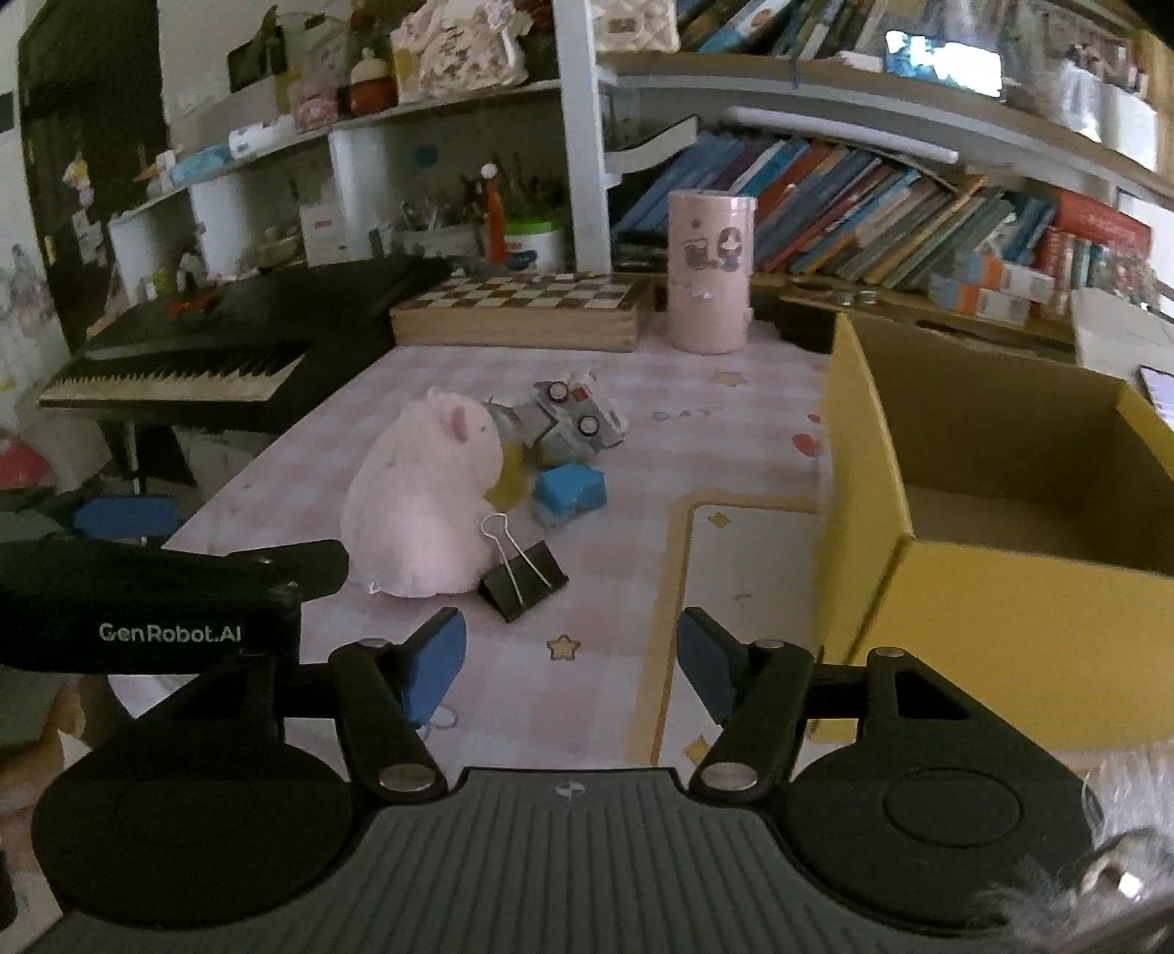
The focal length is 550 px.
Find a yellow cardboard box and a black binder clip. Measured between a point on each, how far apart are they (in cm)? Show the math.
Yellow cardboard box: at (1000, 525), depth ≈ 29.1 cm
Black binder clip: at (523, 581), depth ≈ 28.2 cm
Difference in the image plane ≈ 32.3 cm
Depth difference = 29.1 − 28.2 = 0.9 cm
Distance = √(difference in the image plane² + depth difference²) = √(32.3² + 0.9²) = 32.3 cm
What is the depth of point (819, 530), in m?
0.29
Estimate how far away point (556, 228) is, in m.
0.72
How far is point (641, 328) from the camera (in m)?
0.58
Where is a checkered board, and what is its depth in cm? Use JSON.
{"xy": [580, 289], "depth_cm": 59.5}
